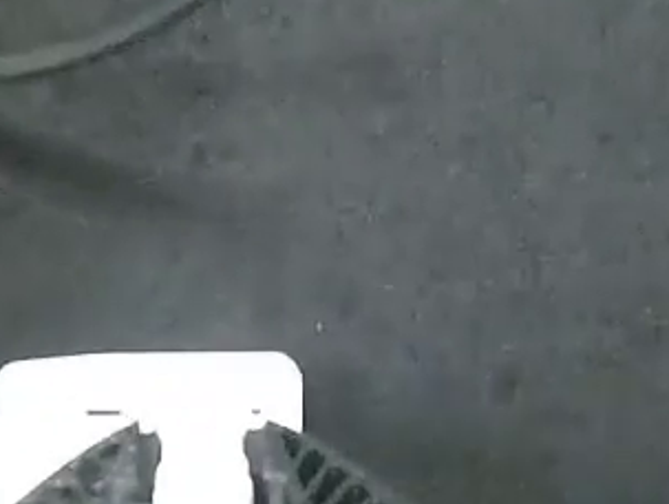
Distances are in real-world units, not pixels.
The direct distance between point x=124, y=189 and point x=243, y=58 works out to 3.3 cm.
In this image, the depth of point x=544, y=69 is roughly 19.2 cm.
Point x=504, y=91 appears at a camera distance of 19.1 cm.
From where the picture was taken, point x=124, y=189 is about 18.3 cm away.
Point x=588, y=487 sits 17.6 cm from the camera.
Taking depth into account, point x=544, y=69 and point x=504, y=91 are 0.9 cm apart.
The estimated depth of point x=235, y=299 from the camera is 18.0 cm.
